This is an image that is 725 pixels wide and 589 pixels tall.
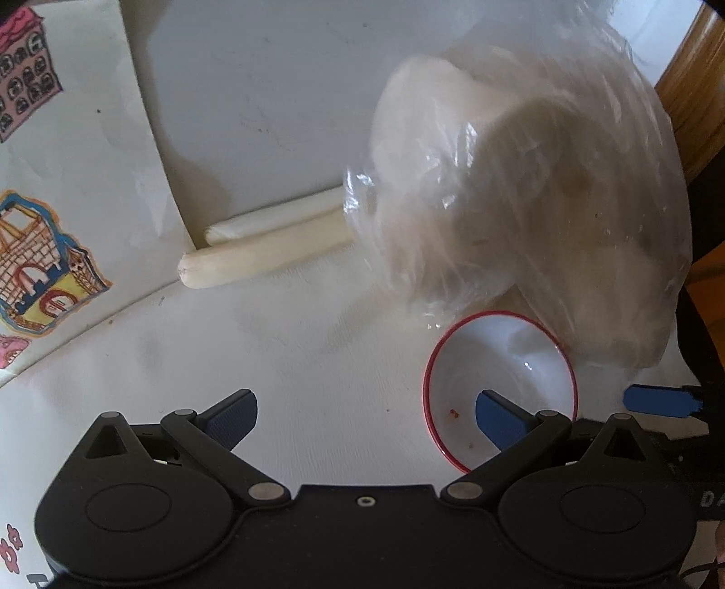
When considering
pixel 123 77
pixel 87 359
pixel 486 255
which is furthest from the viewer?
pixel 87 359

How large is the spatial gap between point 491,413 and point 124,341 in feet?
0.686

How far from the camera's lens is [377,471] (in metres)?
0.168

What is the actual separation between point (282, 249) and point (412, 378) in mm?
105

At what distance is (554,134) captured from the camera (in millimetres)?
84

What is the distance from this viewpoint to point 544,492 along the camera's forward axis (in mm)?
54

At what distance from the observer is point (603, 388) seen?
0.197m

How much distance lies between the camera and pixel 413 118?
9.8 cm

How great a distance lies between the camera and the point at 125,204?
0.130 meters

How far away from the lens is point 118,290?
0.548 ft

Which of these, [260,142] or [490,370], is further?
[490,370]

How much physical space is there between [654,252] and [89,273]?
0.289 meters

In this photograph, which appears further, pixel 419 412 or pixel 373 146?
pixel 419 412

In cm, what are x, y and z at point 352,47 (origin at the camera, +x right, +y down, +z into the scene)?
(-0.6, -12.5, 12.3)

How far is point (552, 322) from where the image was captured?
0.167 meters

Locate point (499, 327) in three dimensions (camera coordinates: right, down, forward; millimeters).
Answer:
(72, 8, 173)

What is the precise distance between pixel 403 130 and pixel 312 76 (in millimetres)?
66

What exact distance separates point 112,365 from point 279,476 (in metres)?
0.125

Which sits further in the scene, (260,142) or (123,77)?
(260,142)

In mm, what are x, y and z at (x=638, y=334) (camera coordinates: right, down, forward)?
(140, 11, 132)

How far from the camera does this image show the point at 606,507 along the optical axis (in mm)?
44

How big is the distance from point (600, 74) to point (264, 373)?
8.65 inches

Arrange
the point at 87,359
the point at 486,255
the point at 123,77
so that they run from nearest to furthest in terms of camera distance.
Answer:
the point at 123,77, the point at 486,255, the point at 87,359
